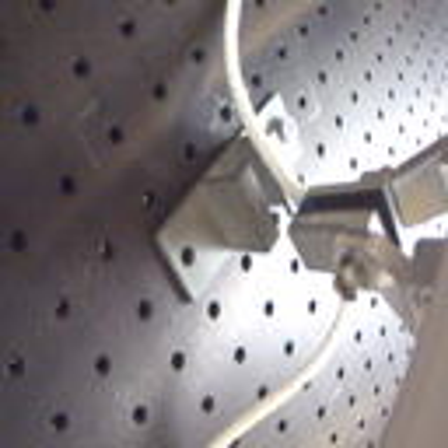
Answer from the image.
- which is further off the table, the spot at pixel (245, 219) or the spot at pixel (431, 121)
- It's the spot at pixel (245, 219).
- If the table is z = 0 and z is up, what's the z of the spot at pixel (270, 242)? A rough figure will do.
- It's 0.03 meters up.
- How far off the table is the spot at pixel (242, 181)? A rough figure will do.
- It's 0.03 meters up.
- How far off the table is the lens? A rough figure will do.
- It's 0.14 meters up.
